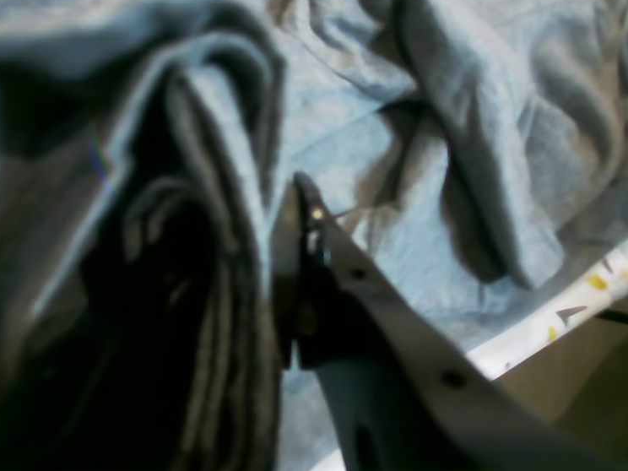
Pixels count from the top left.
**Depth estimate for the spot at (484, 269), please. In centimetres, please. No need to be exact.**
It's about 23 centimetres away.

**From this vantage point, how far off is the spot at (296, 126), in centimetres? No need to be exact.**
18 centimetres.

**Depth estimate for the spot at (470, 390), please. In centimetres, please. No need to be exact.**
The depth is 6 centimetres.

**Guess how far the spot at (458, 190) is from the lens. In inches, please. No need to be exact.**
Its depth is about 9 inches.

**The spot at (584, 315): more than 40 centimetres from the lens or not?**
No.

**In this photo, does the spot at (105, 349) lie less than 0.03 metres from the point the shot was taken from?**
No.

